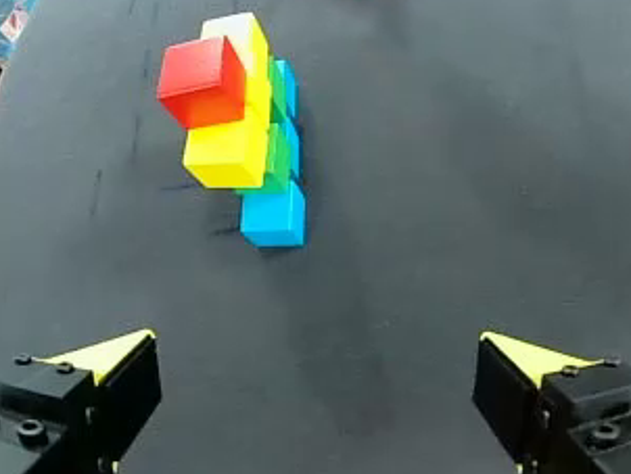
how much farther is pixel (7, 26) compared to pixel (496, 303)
128.3 cm
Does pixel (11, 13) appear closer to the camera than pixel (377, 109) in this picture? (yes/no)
no
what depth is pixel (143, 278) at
28.1 cm
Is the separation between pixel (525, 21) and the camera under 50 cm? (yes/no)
yes
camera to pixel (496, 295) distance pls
23.4 cm
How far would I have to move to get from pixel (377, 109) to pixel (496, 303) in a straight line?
14.7 cm
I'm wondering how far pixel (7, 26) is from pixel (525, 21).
218.5 cm
